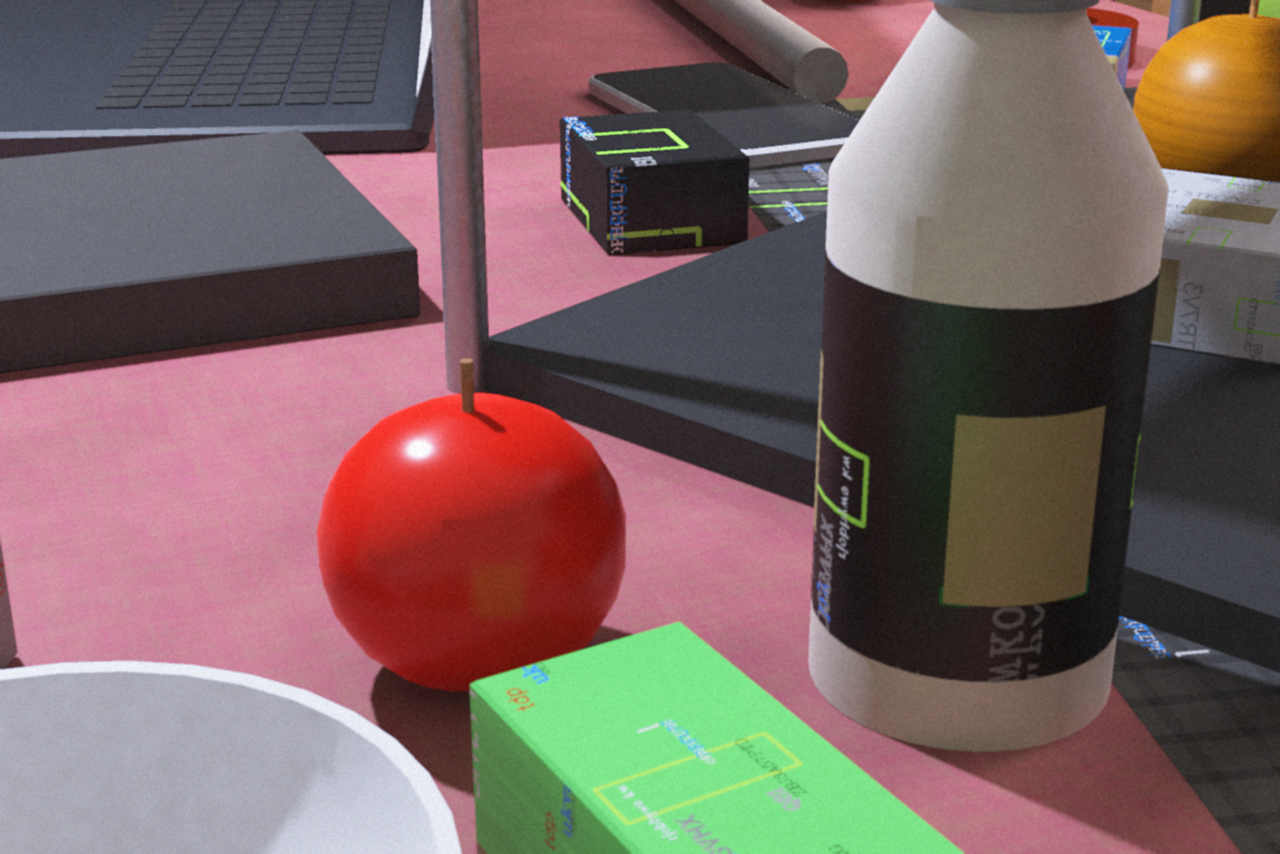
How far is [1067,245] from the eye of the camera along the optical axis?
12.15 inches

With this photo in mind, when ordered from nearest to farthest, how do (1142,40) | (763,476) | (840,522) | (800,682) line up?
1. (840,522)
2. (800,682)
3. (763,476)
4. (1142,40)

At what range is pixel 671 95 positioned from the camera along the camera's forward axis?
0.79m

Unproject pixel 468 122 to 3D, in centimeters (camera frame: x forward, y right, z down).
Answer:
(47.9, -4.4, -7.8)

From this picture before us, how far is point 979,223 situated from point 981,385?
2.9 cm

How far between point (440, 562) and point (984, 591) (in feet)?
0.32

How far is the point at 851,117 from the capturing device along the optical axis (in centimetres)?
75.7

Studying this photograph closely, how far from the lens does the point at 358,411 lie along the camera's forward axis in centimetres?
49.7

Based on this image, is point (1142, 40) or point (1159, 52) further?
point (1142, 40)

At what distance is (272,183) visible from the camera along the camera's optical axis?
24.32 inches

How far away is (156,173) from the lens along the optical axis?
0.63 metres

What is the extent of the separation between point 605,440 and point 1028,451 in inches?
6.86

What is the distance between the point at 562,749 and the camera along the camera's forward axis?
0.27m

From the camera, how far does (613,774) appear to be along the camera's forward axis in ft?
0.86

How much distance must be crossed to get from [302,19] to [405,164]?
0.23 metres

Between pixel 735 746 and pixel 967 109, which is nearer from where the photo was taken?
pixel 735 746

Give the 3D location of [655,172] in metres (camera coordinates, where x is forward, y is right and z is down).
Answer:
(0.611, 0.005, -0.084)
